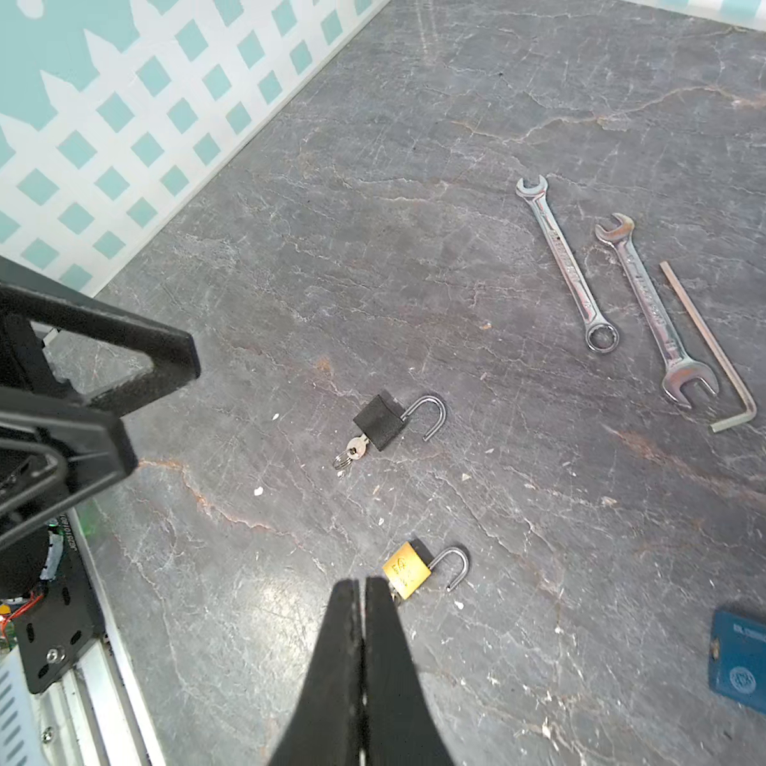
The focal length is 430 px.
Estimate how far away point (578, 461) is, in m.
0.284
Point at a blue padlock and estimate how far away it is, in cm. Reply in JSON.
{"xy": [758, 658], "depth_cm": 21.3}
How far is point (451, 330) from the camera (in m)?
0.350
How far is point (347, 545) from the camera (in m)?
0.313
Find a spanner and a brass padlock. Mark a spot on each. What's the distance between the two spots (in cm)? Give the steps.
Spanner: at (682, 371), depth ~ 27.8 cm
Brass padlock: at (405, 570), depth ~ 28.5 cm
Offset across the image ~ 21.8 cm
Depth offset = 28.5 - 27.8 = 0.7 cm
Distance = sqrt(offset across the image**2 + depth offset**2) = sqrt(21.8**2 + 0.7**2) = 21.8 cm
